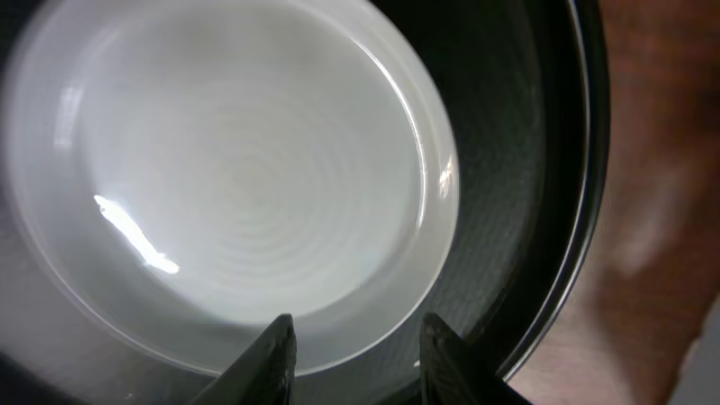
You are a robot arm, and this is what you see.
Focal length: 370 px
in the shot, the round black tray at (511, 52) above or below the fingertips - Above.
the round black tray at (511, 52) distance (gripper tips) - 5 inches.
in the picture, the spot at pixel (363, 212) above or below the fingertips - Above.
